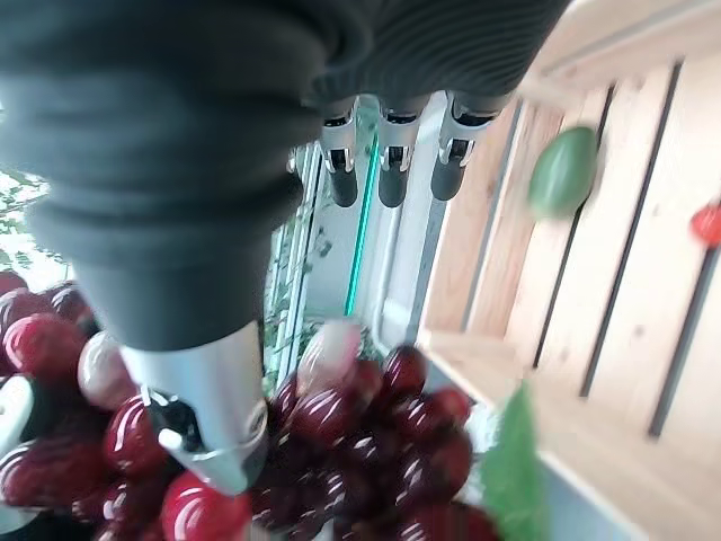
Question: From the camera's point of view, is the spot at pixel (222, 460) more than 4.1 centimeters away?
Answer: yep

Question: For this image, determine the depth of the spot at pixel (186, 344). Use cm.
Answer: Roughly 6.6 centimeters.

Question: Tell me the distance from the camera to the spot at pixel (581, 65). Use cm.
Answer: The depth is 35.5 centimeters.

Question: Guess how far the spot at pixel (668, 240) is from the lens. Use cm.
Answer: Roughly 30.8 centimeters.

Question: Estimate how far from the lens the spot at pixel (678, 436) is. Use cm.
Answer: 28.6 centimeters from the camera.

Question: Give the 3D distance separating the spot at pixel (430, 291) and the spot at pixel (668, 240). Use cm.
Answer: I get 22.4 centimeters.

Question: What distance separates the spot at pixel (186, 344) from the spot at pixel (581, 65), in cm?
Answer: 45.7 centimeters or so.

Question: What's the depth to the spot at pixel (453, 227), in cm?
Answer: Around 42.7 centimeters.

